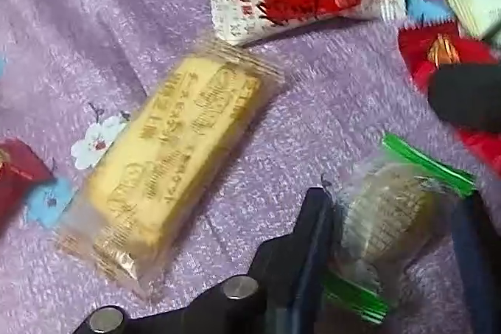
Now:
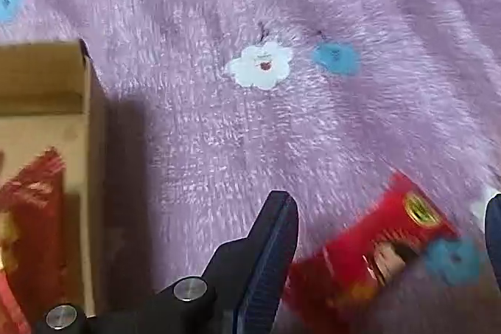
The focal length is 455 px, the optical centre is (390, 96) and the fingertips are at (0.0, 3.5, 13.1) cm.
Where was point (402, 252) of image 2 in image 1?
out of view
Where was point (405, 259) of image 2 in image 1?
out of view
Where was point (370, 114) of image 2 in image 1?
[5, 101]
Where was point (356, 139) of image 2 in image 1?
out of view
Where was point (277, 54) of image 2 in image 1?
out of view
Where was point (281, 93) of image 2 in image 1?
out of view
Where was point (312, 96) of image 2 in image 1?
out of view
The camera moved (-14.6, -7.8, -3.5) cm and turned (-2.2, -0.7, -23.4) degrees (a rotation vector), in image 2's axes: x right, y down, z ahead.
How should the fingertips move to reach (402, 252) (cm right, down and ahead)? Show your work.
In image 1: out of view, so can't triangulate
Depth by eye ~ 14.2 cm
Right of the camera ~ 0.4 cm
Down from the camera ~ 5.1 cm
From the fingertips = (right, down, depth) - fingertips = (0.4, 5.1, 14.2) - (0.0, 3.5, 13.1) = (0.4, 1.6, 1.1) cm
Would the fingertips close on that exact spot? no
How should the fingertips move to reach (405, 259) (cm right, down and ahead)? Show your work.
In image 1: out of view, so can't triangulate
Depth by eye ~ 14.2 cm
Right of the camera ~ 0.5 cm
Down from the camera ~ 5.4 cm
From the fingertips = (right, down, depth) - fingertips = (0.5, 5.4, 14.2) - (0.0, 3.5, 13.1) = (0.5, 1.9, 1.1) cm
Would the fingertips close on that exact spot? no
